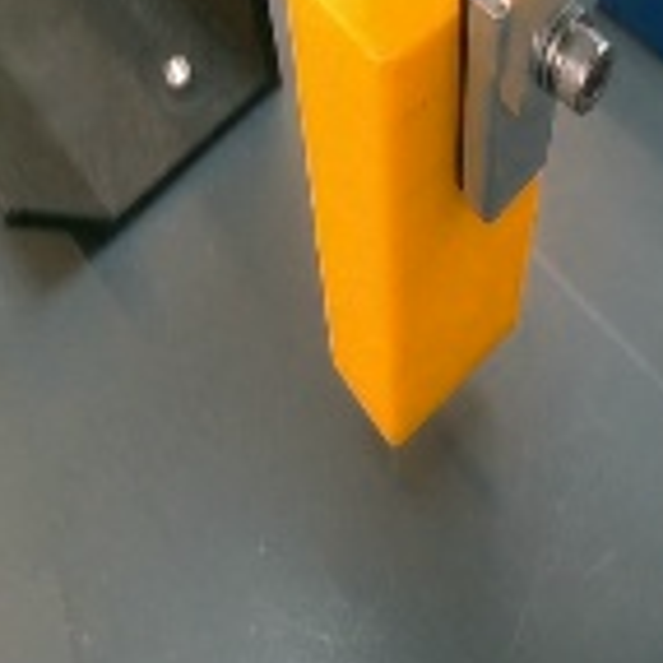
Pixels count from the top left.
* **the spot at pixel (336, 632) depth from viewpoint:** 21 cm
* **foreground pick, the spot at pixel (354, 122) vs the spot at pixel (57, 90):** the spot at pixel (354, 122)
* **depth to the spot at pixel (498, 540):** 22 cm
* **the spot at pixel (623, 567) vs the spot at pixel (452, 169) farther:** the spot at pixel (623, 567)
